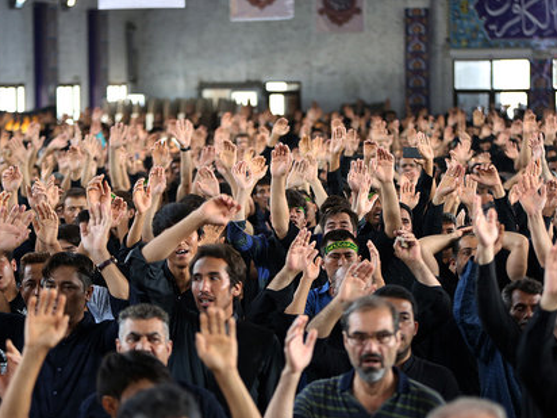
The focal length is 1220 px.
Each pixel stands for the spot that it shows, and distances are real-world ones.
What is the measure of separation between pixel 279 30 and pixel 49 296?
24.9 m

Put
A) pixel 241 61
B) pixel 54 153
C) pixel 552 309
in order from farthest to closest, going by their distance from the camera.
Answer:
pixel 241 61
pixel 54 153
pixel 552 309

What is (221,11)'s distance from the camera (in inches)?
1126

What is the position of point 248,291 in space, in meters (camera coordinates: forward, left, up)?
(6.57, 0.16, -0.44)

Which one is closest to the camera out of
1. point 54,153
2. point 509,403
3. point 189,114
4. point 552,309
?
point 552,309

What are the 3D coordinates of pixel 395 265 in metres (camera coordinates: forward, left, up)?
(7.00, -0.67, -0.33)

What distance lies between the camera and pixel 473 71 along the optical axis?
88.8 feet

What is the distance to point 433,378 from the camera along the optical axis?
15.0ft

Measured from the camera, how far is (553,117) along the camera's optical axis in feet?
51.3

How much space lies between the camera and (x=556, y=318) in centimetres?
437

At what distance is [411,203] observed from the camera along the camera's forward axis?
26.4 feet

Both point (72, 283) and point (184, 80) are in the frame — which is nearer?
point (72, 283)

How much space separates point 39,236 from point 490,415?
3.90 meters

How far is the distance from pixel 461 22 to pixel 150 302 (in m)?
22.4

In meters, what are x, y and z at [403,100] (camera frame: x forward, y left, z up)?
(27.79, -2.84, 2.46)

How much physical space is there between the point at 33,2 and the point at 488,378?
20.5 meters

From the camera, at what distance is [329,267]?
5.95m

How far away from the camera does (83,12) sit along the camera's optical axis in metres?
26.3

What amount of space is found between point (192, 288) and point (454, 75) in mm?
22700

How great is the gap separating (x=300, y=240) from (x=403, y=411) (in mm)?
1621

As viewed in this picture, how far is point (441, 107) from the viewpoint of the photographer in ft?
89.9

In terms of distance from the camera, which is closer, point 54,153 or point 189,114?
point 54,153

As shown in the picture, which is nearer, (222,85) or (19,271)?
(19,271)
